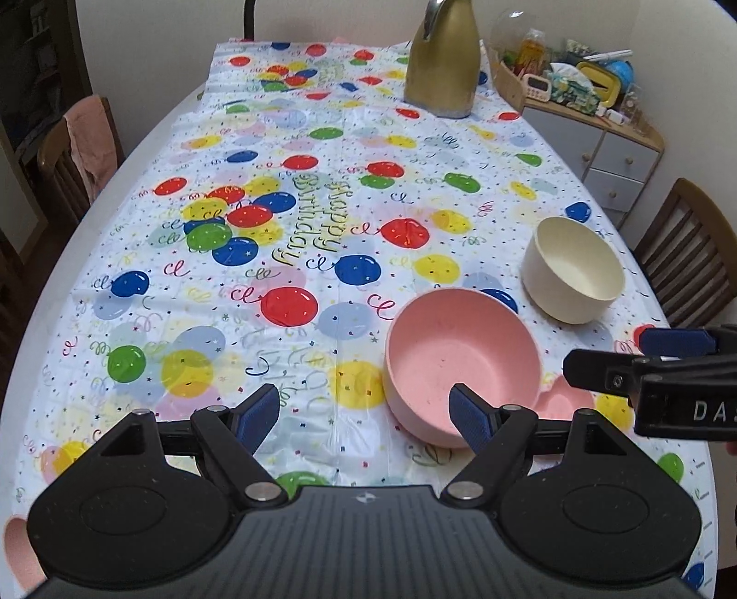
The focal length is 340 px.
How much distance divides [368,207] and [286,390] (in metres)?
0.23

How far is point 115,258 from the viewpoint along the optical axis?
0.32 meters

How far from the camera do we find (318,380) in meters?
0.26

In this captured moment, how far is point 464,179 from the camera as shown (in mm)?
430

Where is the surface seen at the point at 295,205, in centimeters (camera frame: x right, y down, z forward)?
(-7.9, -11.6, 37.9)

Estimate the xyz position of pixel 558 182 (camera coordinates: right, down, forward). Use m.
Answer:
(0.302, -0.194, 0.451)

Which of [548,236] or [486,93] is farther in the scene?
[486,93]

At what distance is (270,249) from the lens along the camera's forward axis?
333mm

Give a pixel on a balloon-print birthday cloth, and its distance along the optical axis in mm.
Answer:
[323,152], 449 mm

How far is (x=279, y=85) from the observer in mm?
615

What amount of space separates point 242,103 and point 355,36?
1.634 ft

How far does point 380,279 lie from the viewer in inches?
12.48

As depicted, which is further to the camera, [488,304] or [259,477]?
[488,304]

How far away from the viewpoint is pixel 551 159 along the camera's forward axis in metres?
0.48

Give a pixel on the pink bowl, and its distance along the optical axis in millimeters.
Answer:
(461,360), 269 millimeters

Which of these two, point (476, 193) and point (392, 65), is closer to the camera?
point (476, 193)

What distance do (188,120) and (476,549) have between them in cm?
68.7

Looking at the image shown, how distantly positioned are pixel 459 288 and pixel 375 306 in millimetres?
81

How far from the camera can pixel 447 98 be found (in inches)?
21.11
